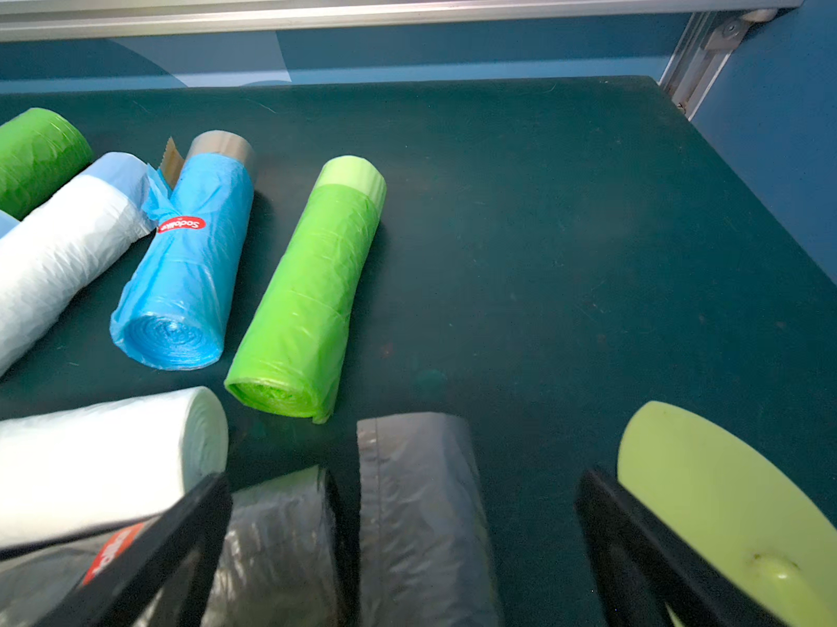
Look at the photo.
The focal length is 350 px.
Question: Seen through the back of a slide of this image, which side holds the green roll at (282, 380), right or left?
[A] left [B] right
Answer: B

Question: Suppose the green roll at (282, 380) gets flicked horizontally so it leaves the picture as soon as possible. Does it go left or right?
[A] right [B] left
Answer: B

